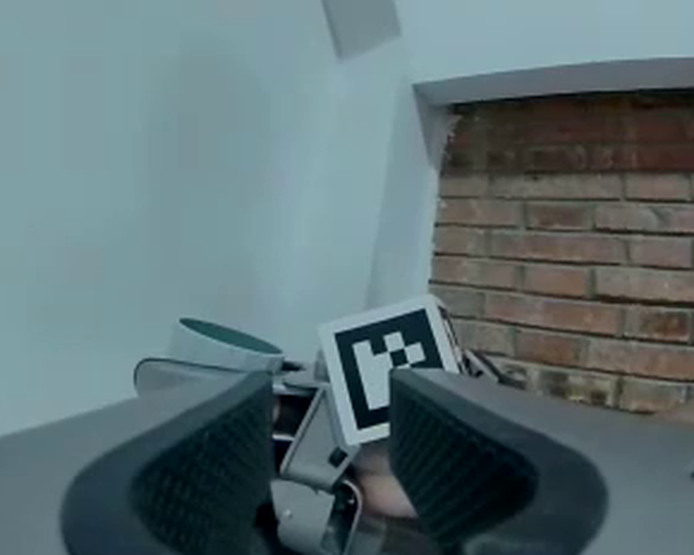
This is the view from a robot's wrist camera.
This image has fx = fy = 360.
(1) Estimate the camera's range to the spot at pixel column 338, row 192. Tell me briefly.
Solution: The camera is 60.1 cm from the spot at pixel column 338, row 192.
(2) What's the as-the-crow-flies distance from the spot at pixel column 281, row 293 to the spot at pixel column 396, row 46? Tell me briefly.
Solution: It comes to 50.3 cm.
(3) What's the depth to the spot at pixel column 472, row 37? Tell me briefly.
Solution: Close to 55.5 cm.
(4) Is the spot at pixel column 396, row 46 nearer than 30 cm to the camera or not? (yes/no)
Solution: no
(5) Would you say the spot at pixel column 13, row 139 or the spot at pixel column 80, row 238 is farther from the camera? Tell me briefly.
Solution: Looks like the spot at pixel column 80, row 238.
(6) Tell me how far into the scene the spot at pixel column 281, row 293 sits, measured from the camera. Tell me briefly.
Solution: The spot at pixel column 281, row 293 sits about 61.4 cm away.
